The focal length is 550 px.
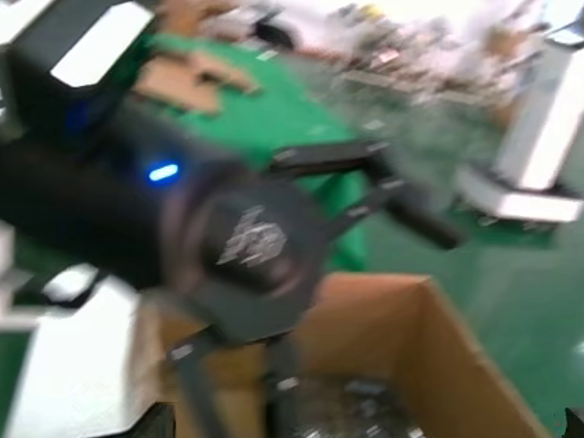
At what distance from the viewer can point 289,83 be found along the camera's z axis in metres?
2.061

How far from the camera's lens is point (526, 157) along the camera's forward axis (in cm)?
300.0

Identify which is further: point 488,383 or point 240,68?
point 240,68

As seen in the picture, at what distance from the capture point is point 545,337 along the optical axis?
2.218m

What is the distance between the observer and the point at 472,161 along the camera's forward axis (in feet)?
10.816

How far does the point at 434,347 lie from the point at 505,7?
6.870 meters

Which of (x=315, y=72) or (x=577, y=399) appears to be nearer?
(x=577, y=399)

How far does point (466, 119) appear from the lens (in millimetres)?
5544

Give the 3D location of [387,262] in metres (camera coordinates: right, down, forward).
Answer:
(0.445, 0.201, 2.509)

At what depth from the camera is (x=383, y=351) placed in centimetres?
66.0

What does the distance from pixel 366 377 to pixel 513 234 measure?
9.068ft

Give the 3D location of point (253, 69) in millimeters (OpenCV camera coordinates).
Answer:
(-150, -584, 2118)

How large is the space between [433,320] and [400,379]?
0.350 ft

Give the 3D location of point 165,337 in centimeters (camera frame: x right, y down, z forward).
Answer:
(-12.8, 12.1, 57.6)

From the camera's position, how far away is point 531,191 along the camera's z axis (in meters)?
3.025

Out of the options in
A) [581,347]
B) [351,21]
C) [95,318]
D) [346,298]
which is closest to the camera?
[346,298]

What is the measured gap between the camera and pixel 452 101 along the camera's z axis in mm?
6196

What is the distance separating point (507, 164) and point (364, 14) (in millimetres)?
3605

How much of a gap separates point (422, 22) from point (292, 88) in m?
4.962

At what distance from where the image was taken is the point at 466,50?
20.764 ft

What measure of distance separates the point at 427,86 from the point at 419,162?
2.635 metres

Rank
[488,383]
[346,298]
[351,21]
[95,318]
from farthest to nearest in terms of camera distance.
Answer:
[351,21] → [95,318] → [346,298] → [488,383]

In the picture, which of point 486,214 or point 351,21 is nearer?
point 486,214
